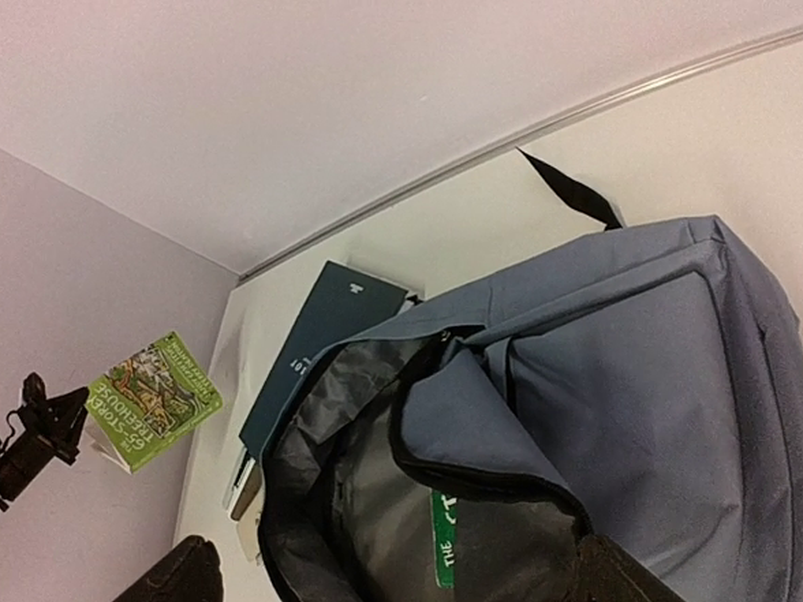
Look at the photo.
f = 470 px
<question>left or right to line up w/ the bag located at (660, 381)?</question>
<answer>right</answer>
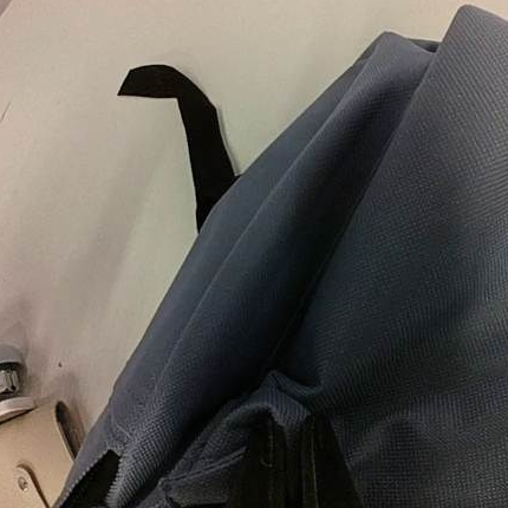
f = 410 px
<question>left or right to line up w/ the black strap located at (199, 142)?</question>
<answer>left</answer>
